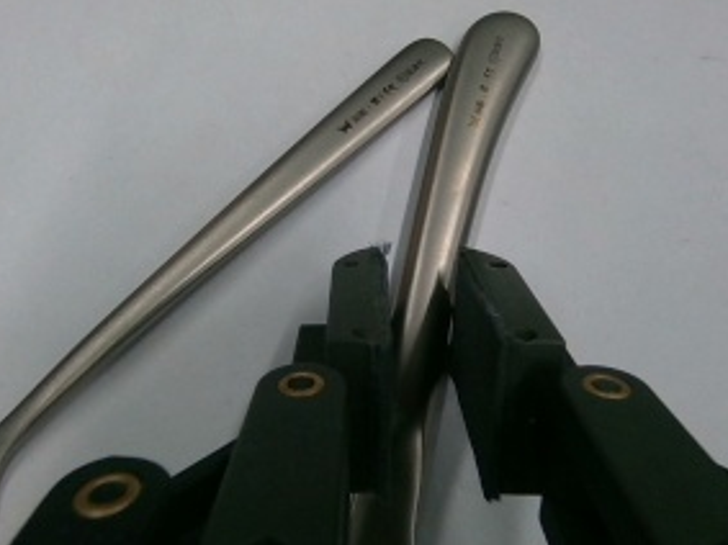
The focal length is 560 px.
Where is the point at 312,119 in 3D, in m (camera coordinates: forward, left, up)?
(0.133, 0.012, 0.037)

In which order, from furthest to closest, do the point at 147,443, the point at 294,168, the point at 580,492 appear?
the point at 294,168 → the point at 147,443 → the point at 580,492

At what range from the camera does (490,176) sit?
0.127m

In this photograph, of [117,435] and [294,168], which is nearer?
[117,435]

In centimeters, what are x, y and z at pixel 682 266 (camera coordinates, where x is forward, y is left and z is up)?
(12.0, -6.9, 0.1)

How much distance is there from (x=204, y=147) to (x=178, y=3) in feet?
0.155

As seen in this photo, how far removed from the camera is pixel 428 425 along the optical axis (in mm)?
89

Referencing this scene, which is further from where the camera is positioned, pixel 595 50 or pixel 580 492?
pixel 595 50

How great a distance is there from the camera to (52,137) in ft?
0.426

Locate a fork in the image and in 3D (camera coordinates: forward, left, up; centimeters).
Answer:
(212, 242), at (11.9, 3.2, 0.6)

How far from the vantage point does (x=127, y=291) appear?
0.380ft

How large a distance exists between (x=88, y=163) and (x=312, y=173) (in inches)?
2.02

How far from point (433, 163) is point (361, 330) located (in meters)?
0.061

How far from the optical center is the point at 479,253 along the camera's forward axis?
9.6cm

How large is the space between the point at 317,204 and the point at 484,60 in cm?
5.4

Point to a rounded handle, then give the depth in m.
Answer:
[482,109], 0.128 m

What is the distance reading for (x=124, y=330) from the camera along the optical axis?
0.112m

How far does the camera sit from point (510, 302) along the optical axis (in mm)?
80

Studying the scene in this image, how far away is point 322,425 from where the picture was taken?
6.2cm
